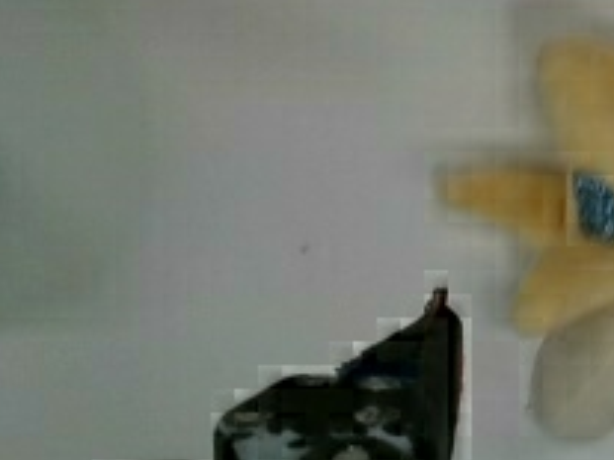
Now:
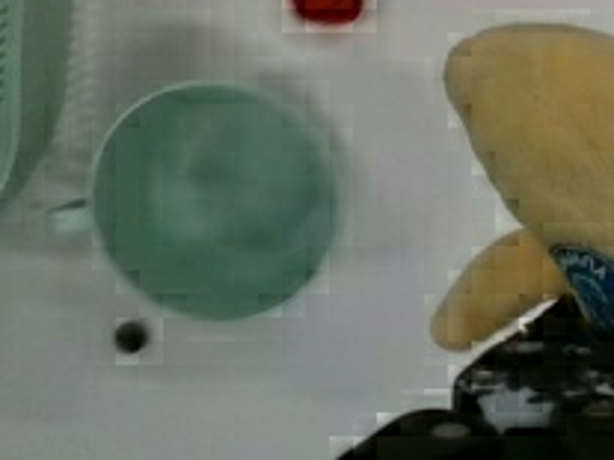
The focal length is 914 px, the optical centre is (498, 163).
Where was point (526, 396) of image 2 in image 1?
on the gripper
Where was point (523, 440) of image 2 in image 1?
on the gripper
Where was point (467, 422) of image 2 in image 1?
on the gripper
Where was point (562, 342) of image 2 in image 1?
on the gripper
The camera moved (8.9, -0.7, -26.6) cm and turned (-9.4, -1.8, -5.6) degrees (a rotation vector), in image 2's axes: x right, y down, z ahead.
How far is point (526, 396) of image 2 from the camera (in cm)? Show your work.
Match in image 1: it moves with the camera, so can't triangulate
Depth by eye ≈ 12.0 cm
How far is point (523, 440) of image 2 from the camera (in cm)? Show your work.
Match in image 1: it moves with the camera, so can't triangulate
Depth by eye ≈ 11.3 cm
